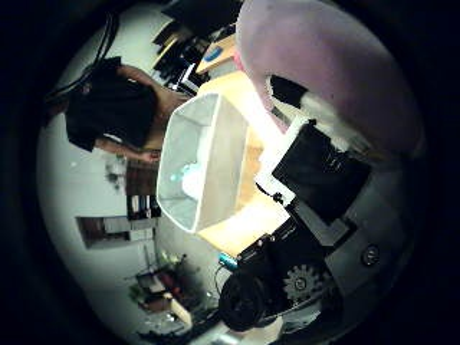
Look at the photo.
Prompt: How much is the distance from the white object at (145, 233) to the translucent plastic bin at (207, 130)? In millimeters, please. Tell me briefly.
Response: About 3412 millimeters.

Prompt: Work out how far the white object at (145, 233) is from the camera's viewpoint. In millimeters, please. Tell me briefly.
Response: Estimated at 2242 millimeters.

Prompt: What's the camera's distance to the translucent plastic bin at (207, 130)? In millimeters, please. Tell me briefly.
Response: 436 millimeters from the camera.

